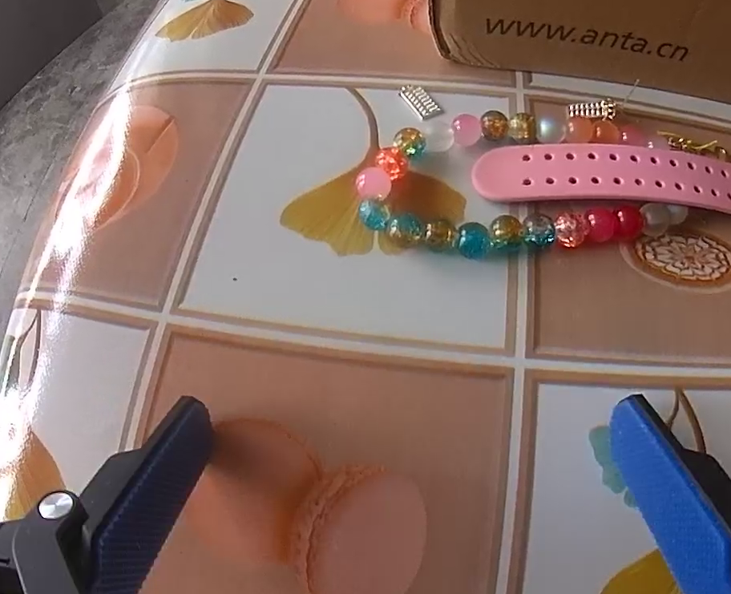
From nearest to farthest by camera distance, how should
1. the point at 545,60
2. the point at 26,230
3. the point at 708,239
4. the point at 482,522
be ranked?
the point at 482,522 < the point at 708,239 < the point at 545,60 < the point at 26,230

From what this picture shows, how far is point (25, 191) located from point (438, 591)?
1090 millimetres

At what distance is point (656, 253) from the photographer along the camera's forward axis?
0.131 metres

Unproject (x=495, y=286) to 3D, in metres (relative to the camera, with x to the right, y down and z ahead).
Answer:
(0.036, -0.003, 0.133)

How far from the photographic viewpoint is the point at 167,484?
0.093 m

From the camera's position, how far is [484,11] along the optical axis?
14.5 centimetres

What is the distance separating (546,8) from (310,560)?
181 millimetres

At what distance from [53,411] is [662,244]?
197 millimetres

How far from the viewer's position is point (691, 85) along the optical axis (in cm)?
15.2

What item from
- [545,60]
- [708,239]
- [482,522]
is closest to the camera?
[482,522]

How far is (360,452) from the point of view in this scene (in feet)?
0.387

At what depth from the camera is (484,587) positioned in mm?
100

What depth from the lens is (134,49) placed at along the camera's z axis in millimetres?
208

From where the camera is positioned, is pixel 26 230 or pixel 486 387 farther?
pixel 26 230

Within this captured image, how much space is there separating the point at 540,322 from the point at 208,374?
91 millimetres

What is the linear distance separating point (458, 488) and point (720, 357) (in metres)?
0.085

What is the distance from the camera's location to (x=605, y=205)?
135mm

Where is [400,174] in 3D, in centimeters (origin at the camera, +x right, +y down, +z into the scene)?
(1.0, -3.7, 14.6)

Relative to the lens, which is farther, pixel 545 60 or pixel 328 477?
pixel 545 60

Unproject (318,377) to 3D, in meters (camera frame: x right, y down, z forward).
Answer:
(-0.012, 0.021, 0.127)

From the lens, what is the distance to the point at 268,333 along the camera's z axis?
0.134m

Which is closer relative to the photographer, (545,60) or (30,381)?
(30,381)

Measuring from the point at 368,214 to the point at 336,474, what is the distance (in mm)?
72
